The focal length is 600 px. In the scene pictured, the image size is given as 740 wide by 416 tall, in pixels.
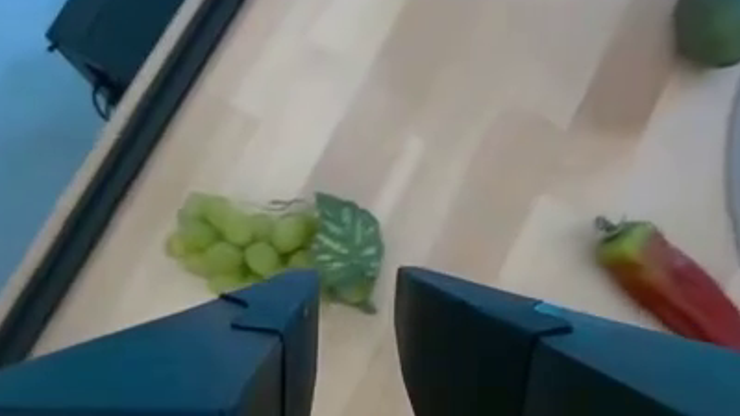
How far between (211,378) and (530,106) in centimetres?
41.2

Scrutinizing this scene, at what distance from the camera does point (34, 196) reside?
1.153m

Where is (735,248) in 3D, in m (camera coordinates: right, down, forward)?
(0.247, 0.027, 0.434)

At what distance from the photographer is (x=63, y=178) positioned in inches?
45.99

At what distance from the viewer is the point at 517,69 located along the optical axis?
0.439 metres

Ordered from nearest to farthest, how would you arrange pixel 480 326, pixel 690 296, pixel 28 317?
1. pixel 480 326
2. pixel 28 317
3. pixel 690 296

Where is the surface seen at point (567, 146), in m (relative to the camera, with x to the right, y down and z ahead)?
(0.136, -0.043, 0.433)

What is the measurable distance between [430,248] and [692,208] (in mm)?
186

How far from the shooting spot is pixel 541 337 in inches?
2.72

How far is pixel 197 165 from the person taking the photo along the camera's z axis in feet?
1.304

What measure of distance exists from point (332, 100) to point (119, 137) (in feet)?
0.481

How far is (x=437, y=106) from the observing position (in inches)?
16.79

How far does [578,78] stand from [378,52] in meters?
0.144

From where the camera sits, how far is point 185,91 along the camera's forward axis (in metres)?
0.398

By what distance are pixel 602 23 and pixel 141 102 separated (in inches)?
13.17

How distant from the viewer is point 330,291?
358 mm

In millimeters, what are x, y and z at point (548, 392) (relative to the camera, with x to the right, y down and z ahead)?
(18, 19, 64)

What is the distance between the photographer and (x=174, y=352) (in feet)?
0.197

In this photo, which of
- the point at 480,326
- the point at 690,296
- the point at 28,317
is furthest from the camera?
the point at 690,296

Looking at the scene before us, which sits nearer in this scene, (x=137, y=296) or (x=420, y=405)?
(x=420, y=405)

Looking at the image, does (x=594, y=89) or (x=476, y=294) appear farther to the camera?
(x=594, y=89)

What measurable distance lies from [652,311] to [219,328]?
402 millimetres

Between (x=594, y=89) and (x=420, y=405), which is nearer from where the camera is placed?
(x=420, y=405)
